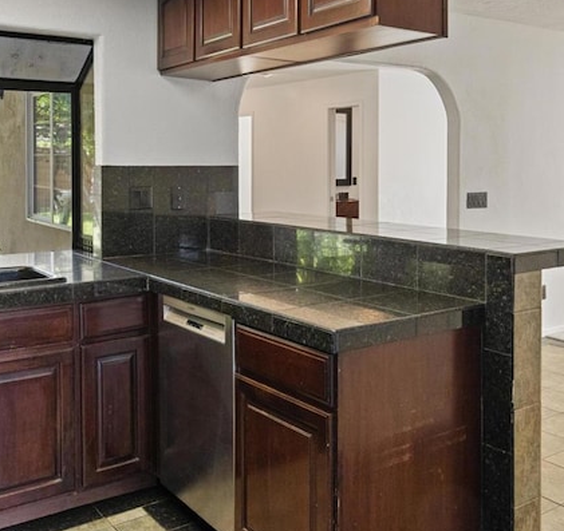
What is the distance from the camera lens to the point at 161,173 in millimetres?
3377

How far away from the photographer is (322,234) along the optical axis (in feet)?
9.25

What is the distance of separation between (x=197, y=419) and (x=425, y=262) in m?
0.97

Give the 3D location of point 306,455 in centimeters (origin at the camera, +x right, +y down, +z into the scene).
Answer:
(7, 53, 206)

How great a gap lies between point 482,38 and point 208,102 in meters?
2.20

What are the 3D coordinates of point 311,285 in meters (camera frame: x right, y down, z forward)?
(0.10, 0.07, 2.56)

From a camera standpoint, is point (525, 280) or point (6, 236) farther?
point (6, 236)

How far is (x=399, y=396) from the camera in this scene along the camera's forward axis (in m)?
2.09

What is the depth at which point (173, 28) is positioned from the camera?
318cm

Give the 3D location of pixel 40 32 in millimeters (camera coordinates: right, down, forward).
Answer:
(-1069, -1033, 3018)

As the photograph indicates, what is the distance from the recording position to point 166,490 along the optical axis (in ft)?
9.56

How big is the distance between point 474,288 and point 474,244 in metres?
0.18

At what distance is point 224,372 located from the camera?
2393 mm

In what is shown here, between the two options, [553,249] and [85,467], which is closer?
[553,249]

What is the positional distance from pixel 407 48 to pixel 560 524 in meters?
2.73

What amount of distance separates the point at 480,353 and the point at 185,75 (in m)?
1.91

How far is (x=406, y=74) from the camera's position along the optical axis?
6.36 meters

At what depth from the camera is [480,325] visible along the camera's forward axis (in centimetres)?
225

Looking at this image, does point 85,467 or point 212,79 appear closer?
point 85,467

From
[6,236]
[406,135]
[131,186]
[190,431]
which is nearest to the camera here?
[190,431]

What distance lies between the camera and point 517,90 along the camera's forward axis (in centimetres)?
504

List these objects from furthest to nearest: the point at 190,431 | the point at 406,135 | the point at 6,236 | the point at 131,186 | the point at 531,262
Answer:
the point at 406,135 → the point at 6,236 → the point at 131,186 → the point at 190,431 → the point at 531,262

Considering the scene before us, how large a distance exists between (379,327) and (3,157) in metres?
3.14
